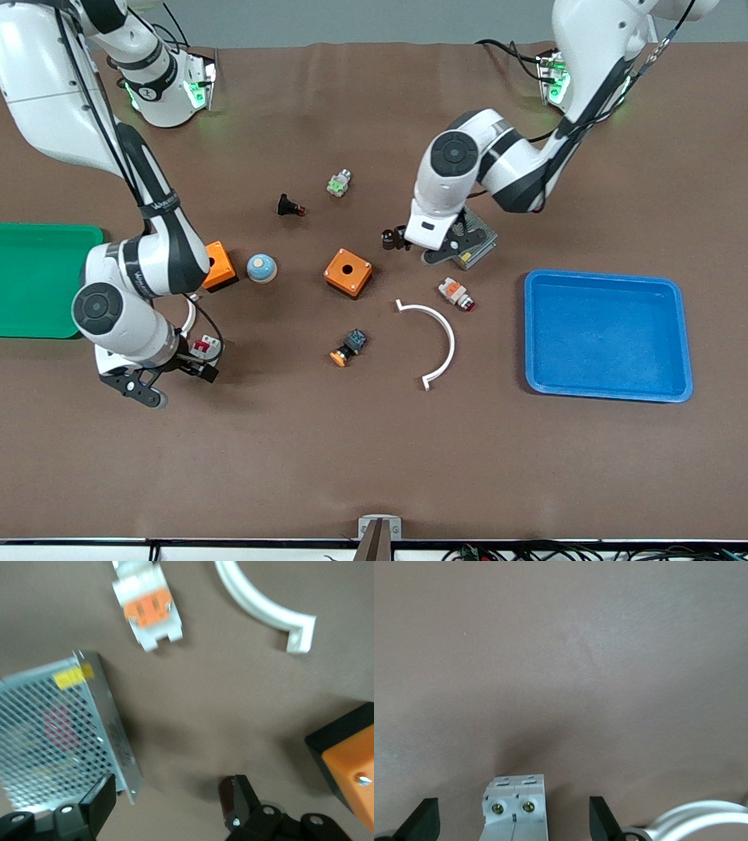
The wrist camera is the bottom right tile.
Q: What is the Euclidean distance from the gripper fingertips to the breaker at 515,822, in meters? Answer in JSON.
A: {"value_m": 0.012}
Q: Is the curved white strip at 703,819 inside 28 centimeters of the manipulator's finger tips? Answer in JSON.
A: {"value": true}
